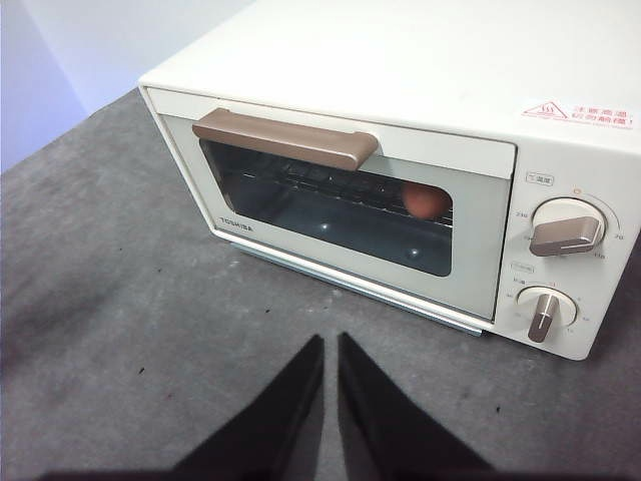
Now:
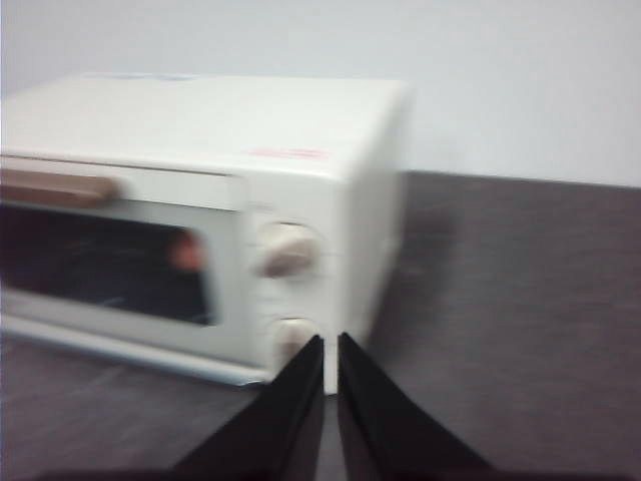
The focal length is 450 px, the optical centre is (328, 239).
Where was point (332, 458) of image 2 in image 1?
[565, 418]
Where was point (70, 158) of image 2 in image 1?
[329, 114]
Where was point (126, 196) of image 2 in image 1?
[382, 154]
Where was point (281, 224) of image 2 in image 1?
[564, 199]
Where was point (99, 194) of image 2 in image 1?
[364, 157]
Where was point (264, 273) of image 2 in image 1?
[538, 250]
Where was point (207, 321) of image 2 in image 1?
[441, 271]
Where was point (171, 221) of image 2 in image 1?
[426, 181]
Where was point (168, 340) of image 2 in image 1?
[395, 279]
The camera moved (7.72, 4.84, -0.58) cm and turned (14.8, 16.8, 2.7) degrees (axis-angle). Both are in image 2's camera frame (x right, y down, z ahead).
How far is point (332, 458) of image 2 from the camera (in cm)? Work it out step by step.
Match in image 1: (565, 418)
Lens distortion: small
Without the rotation = (565, 418) rotated by (-14.8, -16.8, -2.7) degrees = (446, 532)
Disparity in x = 446 - 332 = 114 px
Pixels from centre = 446 - 328 = 118 px
Depth = (focal length * move right - pixels from centre * move ahead) / disparity = (450 * 7.72 - 118 * (-0.58)) / 114 = (3474 - (-68.44)) / 114 = 3542.44 / 114 = 31.1 cm
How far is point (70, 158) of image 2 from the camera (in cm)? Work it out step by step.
Match in image 1: (329, 114)
Lens distortion: small
Without the rotation = (329, 114) rotated by (-14.8, -16.8, -2.7) degrees = (192, 235)
Disparity in x = 192 - 70 = 122 px
Pixels from centre = 192 - 328 = -136 px
Depth = (focal length * move right - pixels from centre * move ahead) / disparity = (450 * 7.72 - (-136) * (-0.58)) / 122 = (3474 - 78.88) / 122 = 3395.12 / 122 = 27.8 cm
